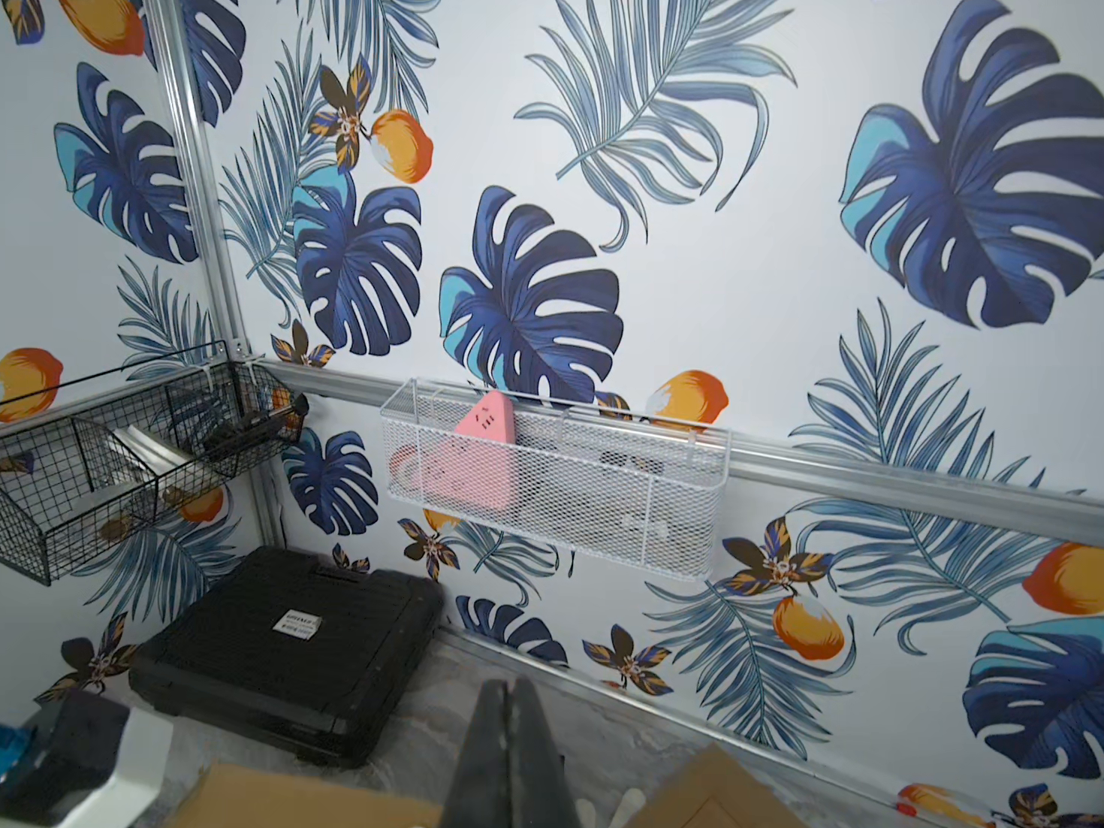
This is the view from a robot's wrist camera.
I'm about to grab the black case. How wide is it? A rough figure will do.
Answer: Looks like 36 centimetres.
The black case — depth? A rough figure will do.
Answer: Looks like 65 centimetres.
